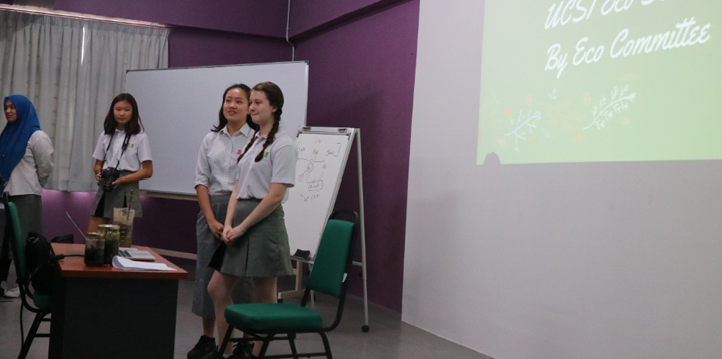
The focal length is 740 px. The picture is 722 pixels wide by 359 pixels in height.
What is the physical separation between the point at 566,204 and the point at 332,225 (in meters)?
1.25

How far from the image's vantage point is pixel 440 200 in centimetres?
490

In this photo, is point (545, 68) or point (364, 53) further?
point (364, 53)

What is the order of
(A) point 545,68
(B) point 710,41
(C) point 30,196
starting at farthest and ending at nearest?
(C) point 30,196 → (A) point 545,68 → (B) point 710,41

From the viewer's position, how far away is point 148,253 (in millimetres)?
2983

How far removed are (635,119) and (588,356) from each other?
1.15m

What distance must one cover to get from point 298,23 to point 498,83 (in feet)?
12.3

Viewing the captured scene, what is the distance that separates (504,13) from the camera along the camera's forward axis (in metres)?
4.36

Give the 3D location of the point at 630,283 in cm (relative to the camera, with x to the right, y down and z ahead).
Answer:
(122, 47, 340)

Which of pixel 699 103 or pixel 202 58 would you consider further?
pixel 202 58

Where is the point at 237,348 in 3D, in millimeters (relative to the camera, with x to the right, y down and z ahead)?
(-585, 799, 3505)

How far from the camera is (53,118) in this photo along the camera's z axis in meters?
7.20

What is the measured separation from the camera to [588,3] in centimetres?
374

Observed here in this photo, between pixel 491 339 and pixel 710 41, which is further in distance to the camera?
pixel 491 339

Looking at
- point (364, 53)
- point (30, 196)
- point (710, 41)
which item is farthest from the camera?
point (364, 53)

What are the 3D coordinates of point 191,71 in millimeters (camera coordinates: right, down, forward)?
(-1594, -1011, 6960)

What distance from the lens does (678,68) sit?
10.6 ft

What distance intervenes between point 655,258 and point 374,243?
9.70 ft

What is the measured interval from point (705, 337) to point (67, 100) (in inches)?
243

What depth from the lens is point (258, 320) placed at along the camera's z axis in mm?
2806

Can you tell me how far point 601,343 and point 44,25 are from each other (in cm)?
601

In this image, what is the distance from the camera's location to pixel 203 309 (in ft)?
11.9

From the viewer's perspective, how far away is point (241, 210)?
332 centimetres
